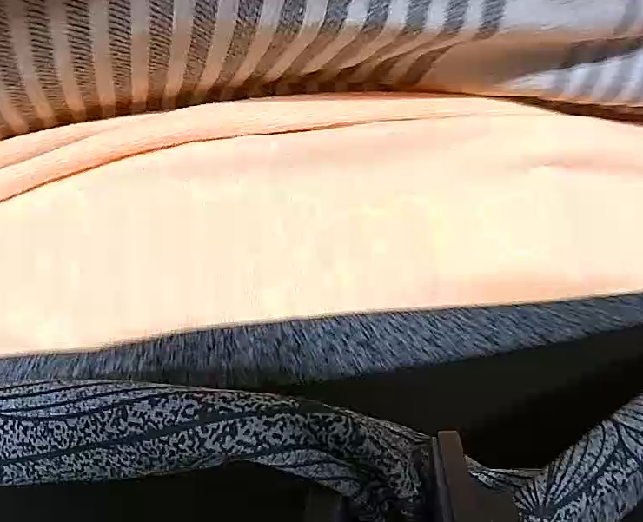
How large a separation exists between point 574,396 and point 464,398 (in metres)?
0.043

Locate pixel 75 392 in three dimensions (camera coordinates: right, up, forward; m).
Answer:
(-0.062, -0.031, 0.122)

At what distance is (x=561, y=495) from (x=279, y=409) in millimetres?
74

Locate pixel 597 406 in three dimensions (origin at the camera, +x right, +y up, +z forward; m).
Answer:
(0.096, -0.050, 0.166)

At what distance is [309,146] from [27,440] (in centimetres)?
13.1

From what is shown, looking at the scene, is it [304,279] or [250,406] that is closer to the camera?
[250,406]

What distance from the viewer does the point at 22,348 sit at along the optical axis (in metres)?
0.153

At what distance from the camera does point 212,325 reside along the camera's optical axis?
167mm

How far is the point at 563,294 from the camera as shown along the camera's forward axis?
0.637 ft

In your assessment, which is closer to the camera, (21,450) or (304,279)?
(21,450)

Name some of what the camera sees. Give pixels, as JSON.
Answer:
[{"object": "patterned band", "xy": [109, 431]}, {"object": "peach bed sheet", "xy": [248, 212]}]

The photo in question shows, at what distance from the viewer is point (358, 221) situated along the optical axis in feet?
0.610

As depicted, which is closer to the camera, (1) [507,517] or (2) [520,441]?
(1) [507,517]

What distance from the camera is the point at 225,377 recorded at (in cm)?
16.1

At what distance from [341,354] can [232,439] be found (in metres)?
0.052

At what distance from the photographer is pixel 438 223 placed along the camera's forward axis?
19.1 centimetres

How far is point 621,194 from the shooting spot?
212mm

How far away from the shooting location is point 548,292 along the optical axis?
19.3 cm
